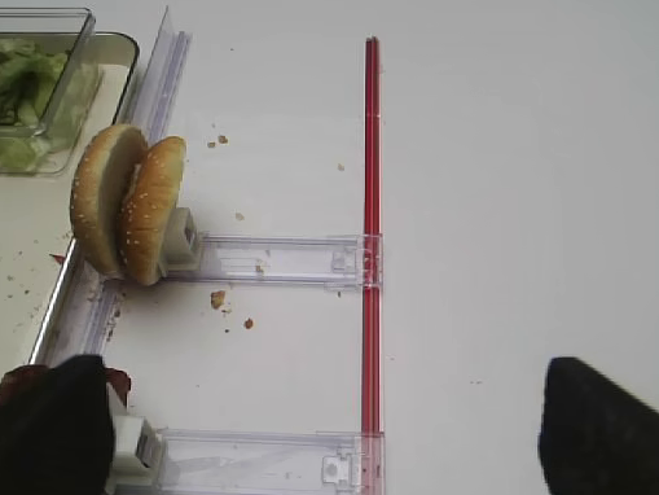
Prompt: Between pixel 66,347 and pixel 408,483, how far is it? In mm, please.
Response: 207

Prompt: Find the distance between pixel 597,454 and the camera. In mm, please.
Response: 99

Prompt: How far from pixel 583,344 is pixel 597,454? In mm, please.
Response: 283

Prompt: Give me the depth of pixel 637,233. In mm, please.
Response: 401

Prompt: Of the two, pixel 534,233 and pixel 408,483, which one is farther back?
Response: pixel 534,233

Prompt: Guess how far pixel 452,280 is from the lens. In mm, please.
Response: 385

